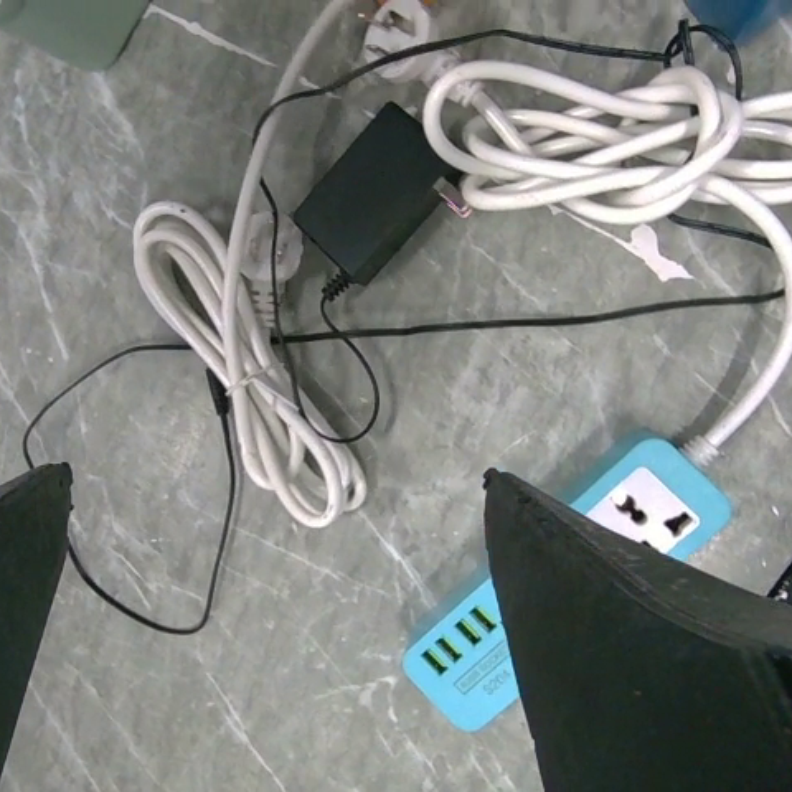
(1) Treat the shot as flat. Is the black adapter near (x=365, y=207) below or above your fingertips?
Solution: above
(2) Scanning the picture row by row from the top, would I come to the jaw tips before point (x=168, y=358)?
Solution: no
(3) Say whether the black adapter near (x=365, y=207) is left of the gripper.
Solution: no
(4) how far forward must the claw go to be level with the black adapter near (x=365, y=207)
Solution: 0.195 m
